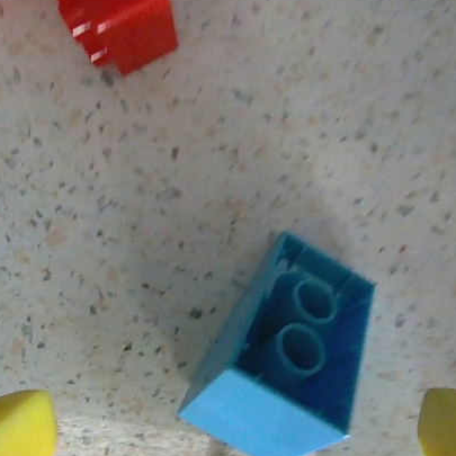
Operator: Would a robot that believes the red brick at (122, 25) is further left than the light blue brick at (279, 366) in this view be mistaken?
Robot: no
Operator: If the robot grabbed the light blue brick at (279, 366) when it meant to grab the red brick at (122, 25), did it err to the left or right?
Robot: right
